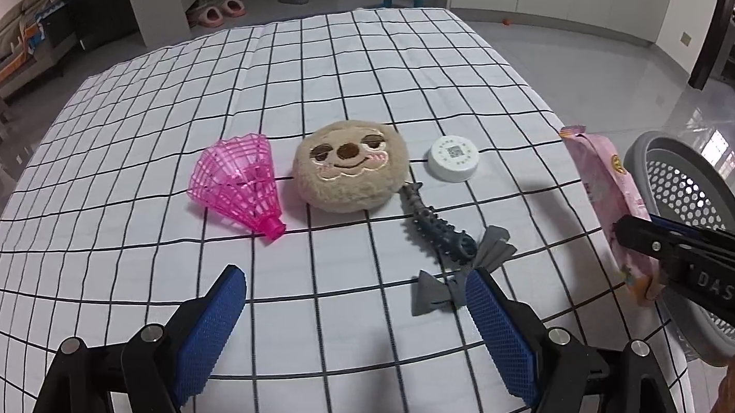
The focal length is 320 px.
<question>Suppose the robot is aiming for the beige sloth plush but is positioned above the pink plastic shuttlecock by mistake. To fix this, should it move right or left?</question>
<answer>Right</answer>
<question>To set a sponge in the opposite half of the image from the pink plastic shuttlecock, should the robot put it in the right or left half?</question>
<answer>Right</answer>
